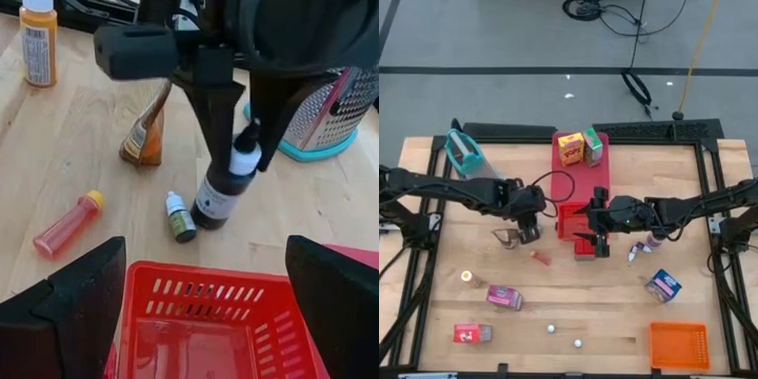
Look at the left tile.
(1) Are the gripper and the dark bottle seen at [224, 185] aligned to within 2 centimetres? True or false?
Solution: False.
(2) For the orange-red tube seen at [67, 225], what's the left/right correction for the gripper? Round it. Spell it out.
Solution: Nine centimetres left.
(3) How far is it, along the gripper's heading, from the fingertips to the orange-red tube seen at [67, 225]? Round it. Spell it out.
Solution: Fourteen centimetres.
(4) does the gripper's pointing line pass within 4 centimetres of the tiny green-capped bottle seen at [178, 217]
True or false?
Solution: False.
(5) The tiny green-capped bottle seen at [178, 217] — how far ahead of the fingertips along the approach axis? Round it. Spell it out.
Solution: Seventeen centimetres.
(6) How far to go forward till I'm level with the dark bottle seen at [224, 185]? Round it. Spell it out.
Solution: Fifteen centimetres.
